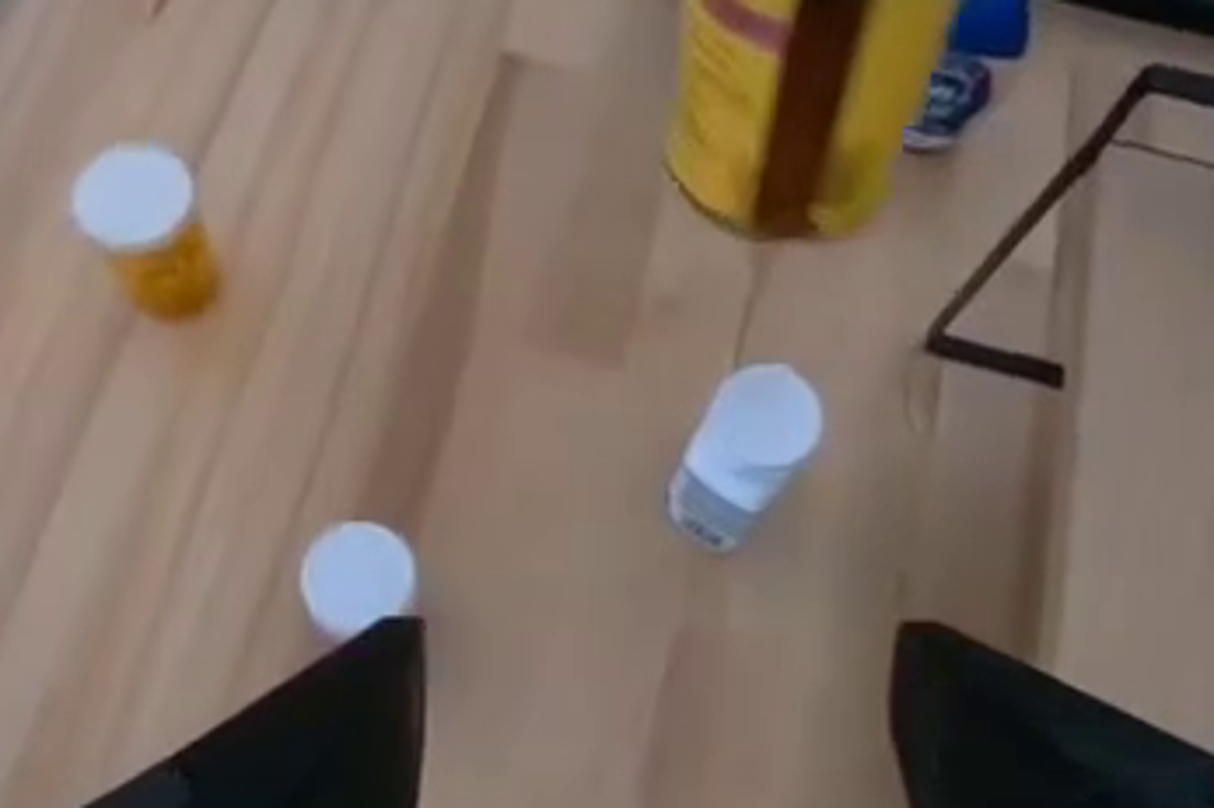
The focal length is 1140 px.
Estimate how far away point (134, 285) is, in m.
0.464
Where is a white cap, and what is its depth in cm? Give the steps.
Position in the image: (362, 568)
Opposite edges: (302, 580), (414, 580)
Apparent size = 414 - 302 = 112 px
Real size ≈ 3.7 cm
Distance from the camera = focal length * real size / apparent size = 1140 * 3.7 / 112 = 37.7 cm
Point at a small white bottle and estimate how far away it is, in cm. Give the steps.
Position in the image: (757, 438)
Opposite edges: (702, 427), (789, 485)
Apparent size = sqrt((789 - 702)^2 + (485 - 427)^2) = 105 px
Real size ≈ 3.7 cm
Distance from the camera = focal length * real size / apparent size = 1140 * 3.7 / 105 = 40.2 cm
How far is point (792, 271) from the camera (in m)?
0.522
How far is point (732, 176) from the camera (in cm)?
32.8
